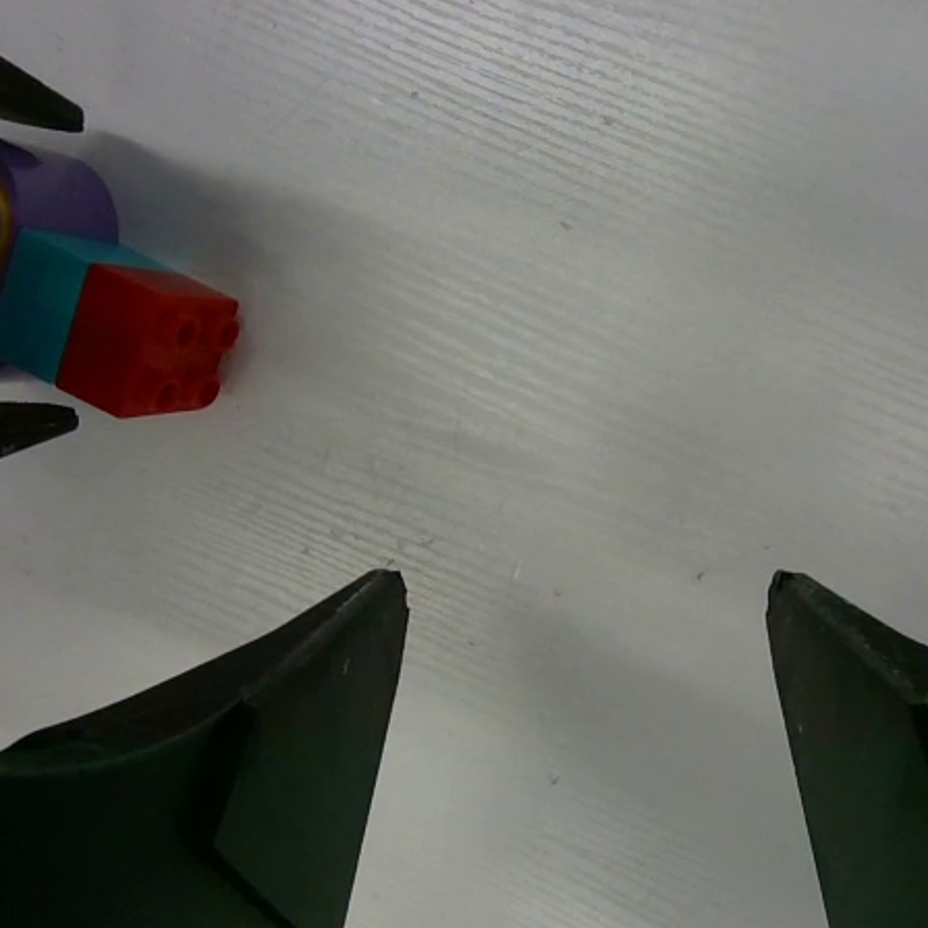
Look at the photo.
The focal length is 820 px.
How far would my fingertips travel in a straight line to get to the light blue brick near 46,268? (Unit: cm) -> 14.6cm
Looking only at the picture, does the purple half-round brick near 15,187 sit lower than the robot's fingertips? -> no
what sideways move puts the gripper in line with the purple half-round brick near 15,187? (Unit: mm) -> left: 131mm
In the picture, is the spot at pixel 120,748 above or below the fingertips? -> below
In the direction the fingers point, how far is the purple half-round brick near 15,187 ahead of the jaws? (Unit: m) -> 0.088m
